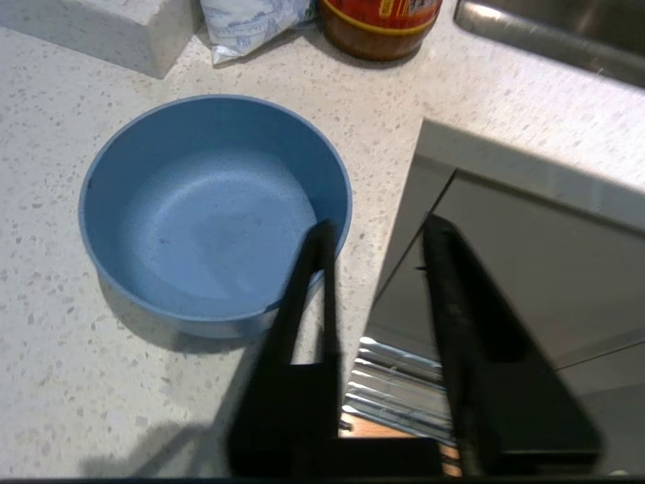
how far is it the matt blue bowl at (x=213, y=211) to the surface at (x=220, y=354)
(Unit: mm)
76
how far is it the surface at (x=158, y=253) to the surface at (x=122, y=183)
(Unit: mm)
38
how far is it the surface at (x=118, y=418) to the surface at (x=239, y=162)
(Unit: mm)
139
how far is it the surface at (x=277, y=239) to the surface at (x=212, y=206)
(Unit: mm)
40
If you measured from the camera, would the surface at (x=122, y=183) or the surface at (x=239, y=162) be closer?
surface at (x=122, y=183)
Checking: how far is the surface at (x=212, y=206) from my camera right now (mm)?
240
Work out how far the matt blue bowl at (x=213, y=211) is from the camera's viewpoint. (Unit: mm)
239
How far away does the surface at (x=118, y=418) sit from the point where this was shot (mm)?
202
